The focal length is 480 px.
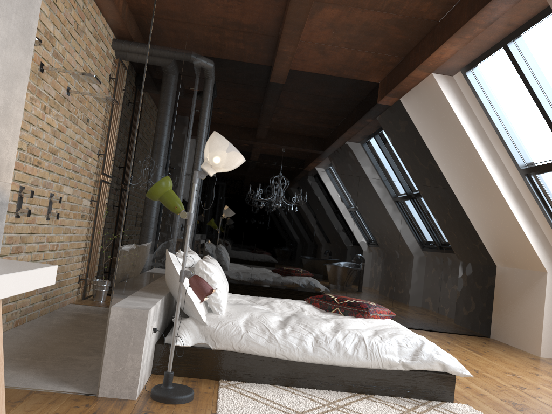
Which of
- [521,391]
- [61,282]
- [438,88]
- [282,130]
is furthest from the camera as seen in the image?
[282,130]

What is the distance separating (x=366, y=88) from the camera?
6.74 m

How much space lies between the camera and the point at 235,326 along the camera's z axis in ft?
10.7

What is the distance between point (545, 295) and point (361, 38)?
3.71 m

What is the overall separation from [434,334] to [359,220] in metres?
1.80

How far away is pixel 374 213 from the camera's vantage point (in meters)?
6.65

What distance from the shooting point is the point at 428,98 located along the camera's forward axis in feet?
19.9

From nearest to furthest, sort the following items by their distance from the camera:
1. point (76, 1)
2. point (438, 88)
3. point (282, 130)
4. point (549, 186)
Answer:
1. point (76, 1)
2. point (549, 186)
3. point (438, 88)
4. point (282, 130)

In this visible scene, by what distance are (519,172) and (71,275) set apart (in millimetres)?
5162

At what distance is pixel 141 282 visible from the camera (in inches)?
139

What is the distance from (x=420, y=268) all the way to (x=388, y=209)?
36.5 inches

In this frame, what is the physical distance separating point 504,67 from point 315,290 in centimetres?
353

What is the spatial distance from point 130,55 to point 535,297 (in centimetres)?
574

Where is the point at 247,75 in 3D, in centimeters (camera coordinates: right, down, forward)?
(-39, -181, 660)

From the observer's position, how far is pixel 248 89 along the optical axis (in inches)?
259

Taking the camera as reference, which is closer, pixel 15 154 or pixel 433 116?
pixel 15 154

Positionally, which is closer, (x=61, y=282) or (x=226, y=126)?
(x=61, y=282)

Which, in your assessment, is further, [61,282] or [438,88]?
[438,88]

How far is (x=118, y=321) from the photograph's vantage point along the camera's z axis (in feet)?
8.75

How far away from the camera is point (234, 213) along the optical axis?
21.2 ft

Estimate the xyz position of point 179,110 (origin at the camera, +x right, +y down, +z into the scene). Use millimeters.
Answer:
(-877, -877, 4358)

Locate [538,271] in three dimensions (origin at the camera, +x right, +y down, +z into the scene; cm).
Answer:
(321, 79, 585)

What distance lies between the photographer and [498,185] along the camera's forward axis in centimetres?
569
